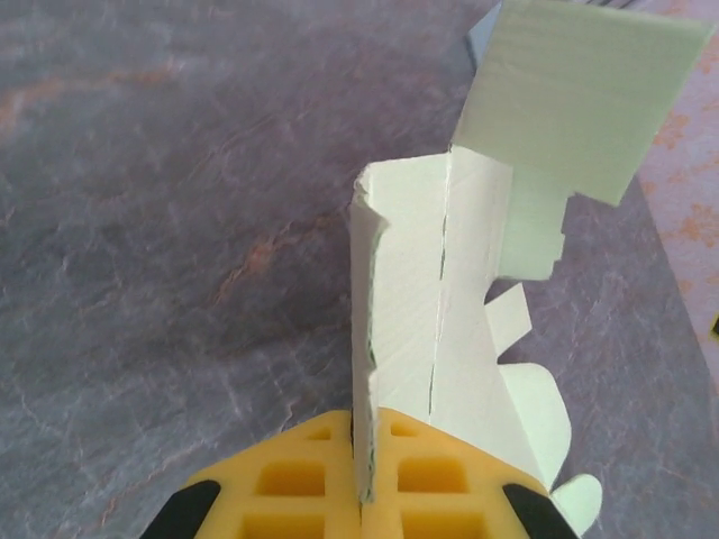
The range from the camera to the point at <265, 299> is 21 cm.
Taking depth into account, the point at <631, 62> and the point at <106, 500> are 20 cm apart.
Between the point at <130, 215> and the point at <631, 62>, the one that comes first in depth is the point at <631, 62>.
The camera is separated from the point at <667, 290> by 53 cm.
